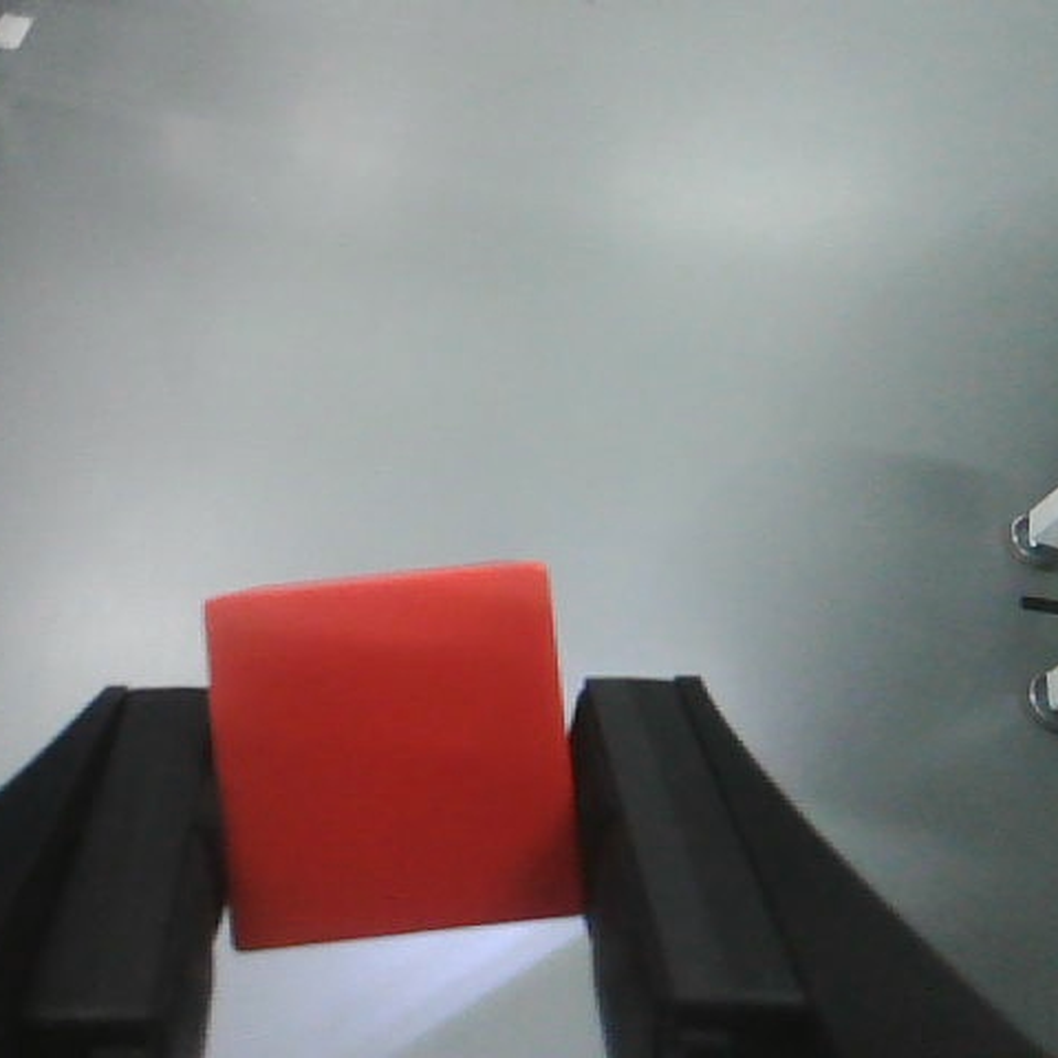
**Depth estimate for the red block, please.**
4.4 inches.

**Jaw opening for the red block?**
1.4 inches.

